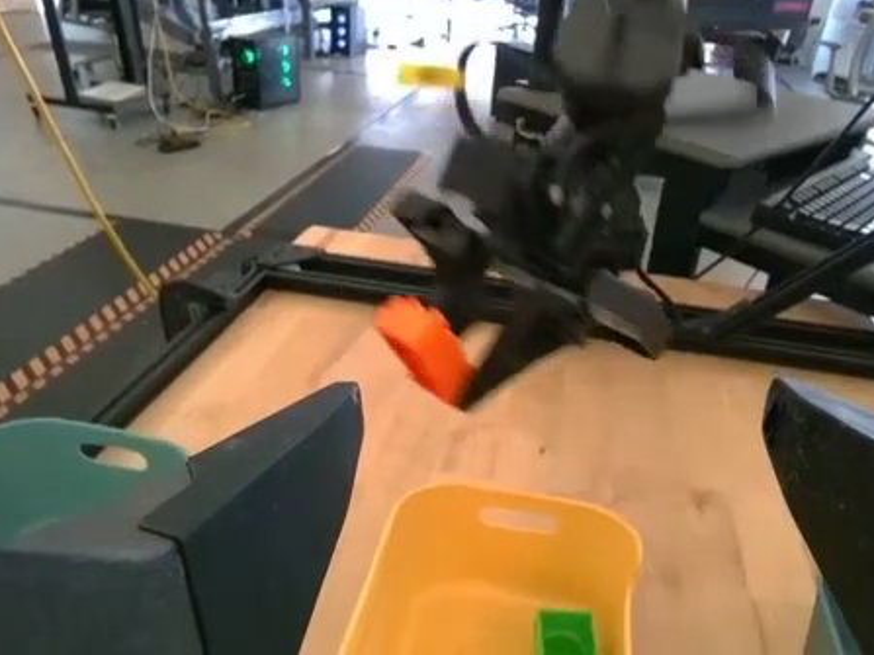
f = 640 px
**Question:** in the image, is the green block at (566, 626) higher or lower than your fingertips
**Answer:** lower

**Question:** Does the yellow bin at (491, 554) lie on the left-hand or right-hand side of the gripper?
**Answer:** left

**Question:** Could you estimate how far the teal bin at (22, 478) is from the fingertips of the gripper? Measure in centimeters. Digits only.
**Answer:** 43.5

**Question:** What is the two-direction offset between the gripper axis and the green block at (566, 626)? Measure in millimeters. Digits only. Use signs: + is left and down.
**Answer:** (-24, 231)

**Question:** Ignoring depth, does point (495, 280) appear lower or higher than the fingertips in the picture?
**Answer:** higher

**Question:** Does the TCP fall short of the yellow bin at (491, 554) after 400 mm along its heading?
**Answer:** no

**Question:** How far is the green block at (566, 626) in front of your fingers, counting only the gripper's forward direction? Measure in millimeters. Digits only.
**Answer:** 174

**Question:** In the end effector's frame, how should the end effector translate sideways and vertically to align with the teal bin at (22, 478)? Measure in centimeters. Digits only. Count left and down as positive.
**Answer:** (31.6, 18.0)

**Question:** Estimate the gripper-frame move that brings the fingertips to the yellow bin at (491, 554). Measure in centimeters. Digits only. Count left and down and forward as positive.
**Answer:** (1.8, 22.3, 22.2)

